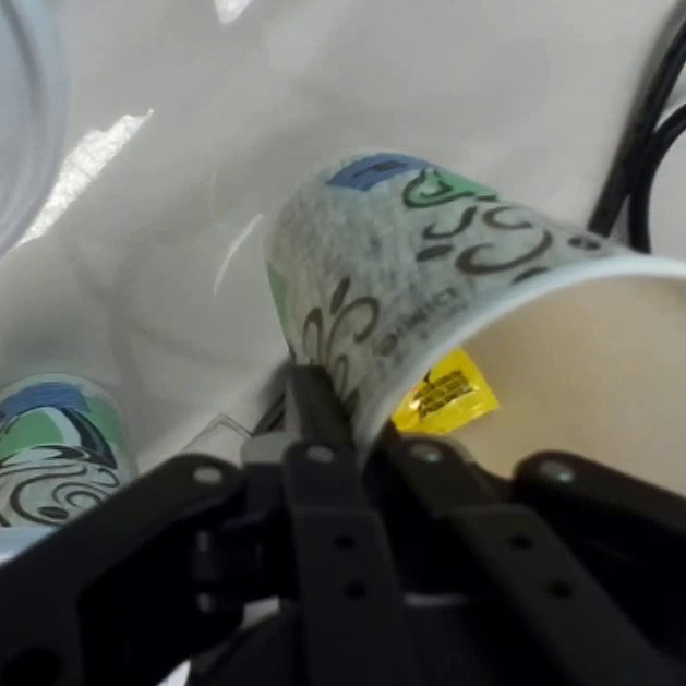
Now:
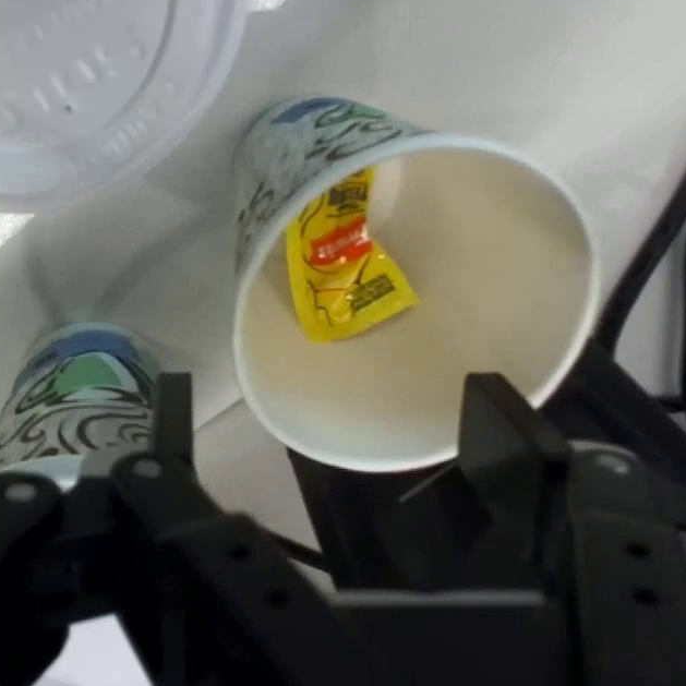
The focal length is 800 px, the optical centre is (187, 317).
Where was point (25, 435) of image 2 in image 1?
out of view
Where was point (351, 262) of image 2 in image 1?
moved
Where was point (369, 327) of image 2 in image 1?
hidden
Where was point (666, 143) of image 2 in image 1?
[588, 131]
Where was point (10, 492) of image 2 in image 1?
on the gripper
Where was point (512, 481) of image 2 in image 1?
on the gripper
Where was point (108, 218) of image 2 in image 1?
[41, 275]
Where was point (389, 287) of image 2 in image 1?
moved
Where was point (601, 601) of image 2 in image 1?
on the gripper
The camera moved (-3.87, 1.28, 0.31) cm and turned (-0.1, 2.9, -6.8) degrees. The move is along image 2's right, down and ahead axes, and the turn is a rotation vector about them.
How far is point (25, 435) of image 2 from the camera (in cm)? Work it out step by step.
Match in image 1: out of view, so can't triangulate
Estimated depth ~ 23.3 cm
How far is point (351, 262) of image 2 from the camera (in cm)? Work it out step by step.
Match in image 1: it moved, so can't triangulate
Estimated depth ~ 25.5 cm
